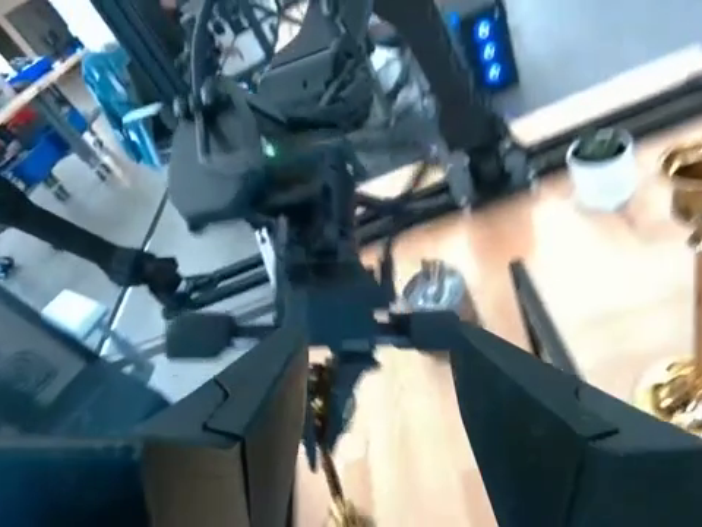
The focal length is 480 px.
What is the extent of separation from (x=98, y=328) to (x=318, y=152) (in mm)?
1168

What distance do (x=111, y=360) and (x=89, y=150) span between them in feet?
13.143

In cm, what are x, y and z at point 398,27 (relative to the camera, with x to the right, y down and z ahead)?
(5.6, -27.8, 55.6)

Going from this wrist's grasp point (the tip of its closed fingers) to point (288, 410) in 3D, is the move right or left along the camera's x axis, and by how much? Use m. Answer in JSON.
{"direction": "left", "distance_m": 0.019}

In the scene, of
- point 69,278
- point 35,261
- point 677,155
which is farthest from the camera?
point 35,261

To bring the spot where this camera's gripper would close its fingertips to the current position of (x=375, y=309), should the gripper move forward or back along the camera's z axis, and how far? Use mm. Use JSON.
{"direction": "forward", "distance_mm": 188}

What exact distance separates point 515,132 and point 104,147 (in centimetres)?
508.7

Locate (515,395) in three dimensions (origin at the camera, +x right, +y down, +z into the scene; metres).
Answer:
(0.026, 0.021, 0.076)

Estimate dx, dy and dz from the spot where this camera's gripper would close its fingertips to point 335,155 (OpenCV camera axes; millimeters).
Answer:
(-17, -82, 175)

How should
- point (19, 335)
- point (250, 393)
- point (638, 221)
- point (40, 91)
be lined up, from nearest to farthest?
point (250, 393)
point (638, 221)
point (19, 335)
point (40, 91)

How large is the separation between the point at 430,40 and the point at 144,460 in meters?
0.619

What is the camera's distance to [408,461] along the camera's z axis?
0.510m

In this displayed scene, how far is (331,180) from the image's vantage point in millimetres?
288

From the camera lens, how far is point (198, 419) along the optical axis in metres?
0.062

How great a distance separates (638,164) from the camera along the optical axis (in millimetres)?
676

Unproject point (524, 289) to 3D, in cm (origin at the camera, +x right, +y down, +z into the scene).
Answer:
(14.0, 2.1, 38.7)

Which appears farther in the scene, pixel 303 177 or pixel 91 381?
pixel 91 381

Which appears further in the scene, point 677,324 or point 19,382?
point 19,382

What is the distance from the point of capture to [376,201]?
76.9 centimetres

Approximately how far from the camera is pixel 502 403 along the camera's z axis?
3.20 inches

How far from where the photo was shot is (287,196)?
28.1 cm

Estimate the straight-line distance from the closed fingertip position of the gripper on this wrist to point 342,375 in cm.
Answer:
19.6

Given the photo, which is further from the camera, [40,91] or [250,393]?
[40,91]

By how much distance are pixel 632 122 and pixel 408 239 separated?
1.255 feet

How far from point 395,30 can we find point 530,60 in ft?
8.479

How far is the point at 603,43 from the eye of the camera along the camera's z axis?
256.6 centimetres

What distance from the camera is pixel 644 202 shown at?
2.047 ft
